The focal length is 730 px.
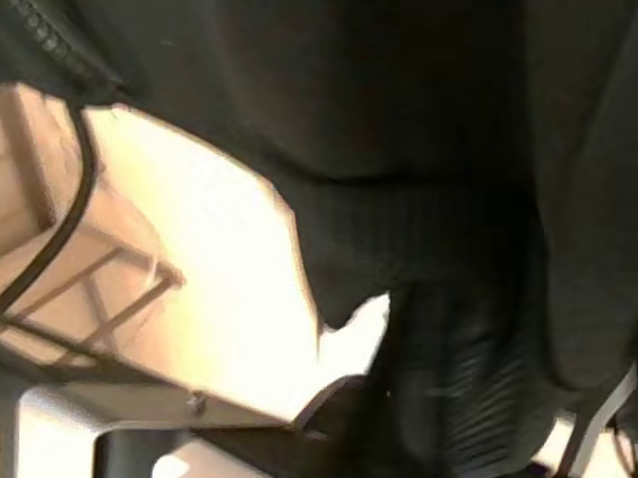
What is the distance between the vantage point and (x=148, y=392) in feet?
1.343

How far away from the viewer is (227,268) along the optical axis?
152.9 cm

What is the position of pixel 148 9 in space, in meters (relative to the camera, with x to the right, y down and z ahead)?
(-0.041, -0.058, 0.199)

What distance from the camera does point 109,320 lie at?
1.742 metres

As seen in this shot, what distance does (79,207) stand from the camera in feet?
5.187

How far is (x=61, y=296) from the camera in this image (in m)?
1.617

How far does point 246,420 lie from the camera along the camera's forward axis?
1.293ft

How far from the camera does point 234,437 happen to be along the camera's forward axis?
1.245ft

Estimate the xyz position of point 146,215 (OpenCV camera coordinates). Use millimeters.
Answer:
(-344, -46, 1615)

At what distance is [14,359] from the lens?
0.420 metres

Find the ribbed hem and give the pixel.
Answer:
[438,240]

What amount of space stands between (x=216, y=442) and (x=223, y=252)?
115.3 cm
